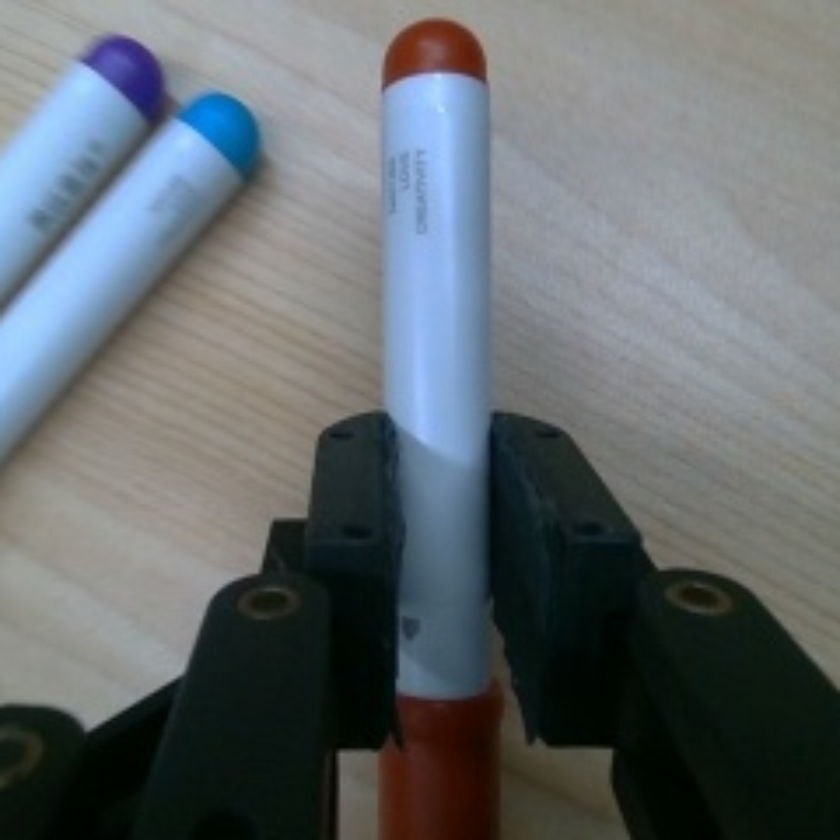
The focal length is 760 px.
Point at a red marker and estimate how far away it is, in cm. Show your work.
Location: (439, 771)
Edge pixels: (397, 430), (488, 430)
Apparent span = 488 - 397 = 91 px
Physical span ≈ 1.1 cm
Depth = focal length × physical span / apparent span = 760 × 1.1 / 91 = 9.2 cm
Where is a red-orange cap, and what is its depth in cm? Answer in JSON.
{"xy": [432, 47], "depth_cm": 8.7}
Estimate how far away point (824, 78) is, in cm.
13.4
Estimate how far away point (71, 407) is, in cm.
13.5
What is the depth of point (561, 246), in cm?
13.3
